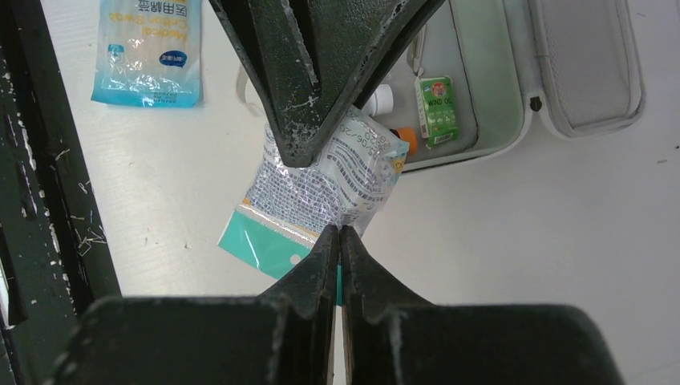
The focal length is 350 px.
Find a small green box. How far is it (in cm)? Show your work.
Pixel: (435, 96)
Endpoints: (433, 77), (441, 142)
Apparent size = √((441 − 433)² + (142 − 77)²) = 65 px
True size ≈ 6.5 cm
Depth = focal length × true size / apparent size = 350 × 6.5 / 65 = 35.0 cm
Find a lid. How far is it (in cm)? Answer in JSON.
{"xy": [584, 68], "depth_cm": 32.5}
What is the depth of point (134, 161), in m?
0.33
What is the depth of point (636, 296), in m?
0.41
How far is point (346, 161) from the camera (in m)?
0.13
